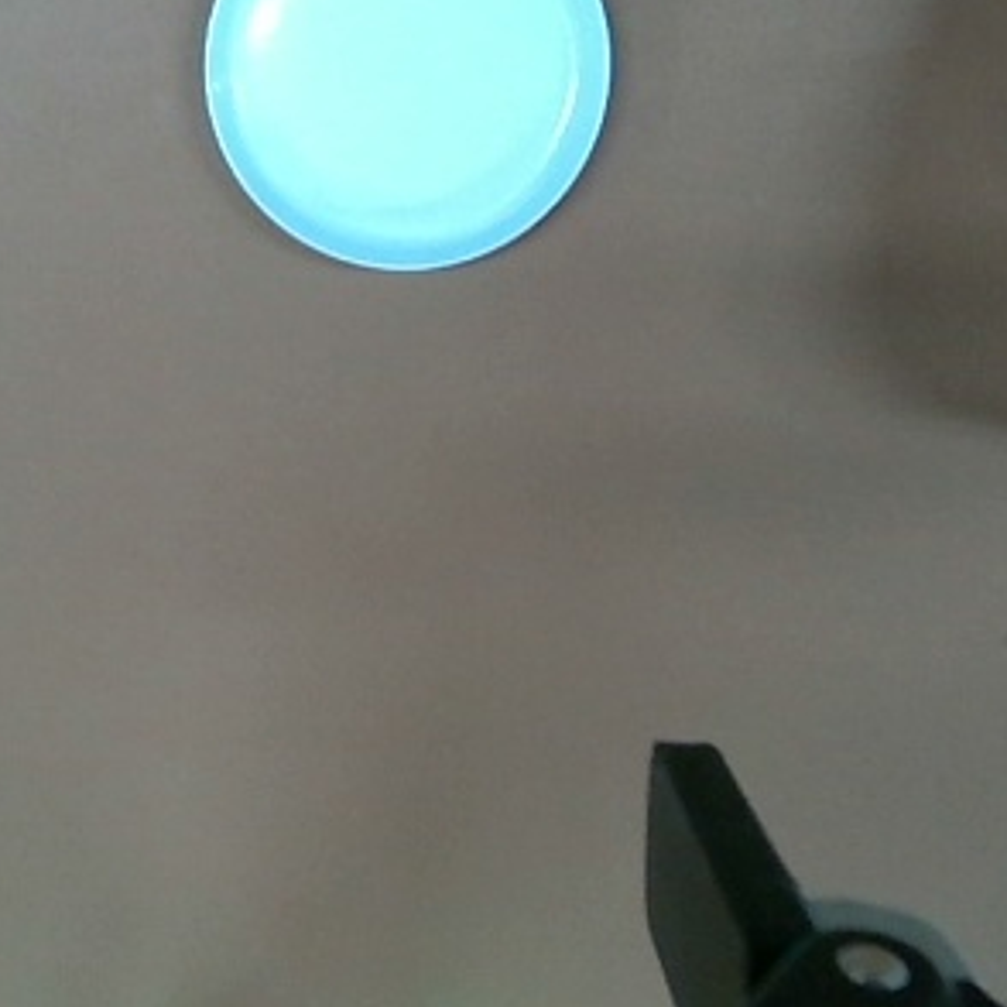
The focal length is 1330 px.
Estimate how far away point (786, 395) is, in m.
0.647
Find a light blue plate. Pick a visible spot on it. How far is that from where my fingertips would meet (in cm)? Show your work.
Where the fingertips would meet: at (256, 818), depth ≈ 16.4 cm
Light blue plate: at (409, 35), depth ≈ 61.7 cm
Forward = object depth − fingertip depth = 61.7 − 16.4 = 45.3 cm
Right of the fingertips ≈ 4.3 cm
Down from the fingertips ≈ -19.2 cm
Distance = √(forward² + right² + down²) = √(45.3² + 4.3² + (-19.2)²) = 49.4 cm
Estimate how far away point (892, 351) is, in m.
0.642
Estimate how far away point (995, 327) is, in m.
0.638
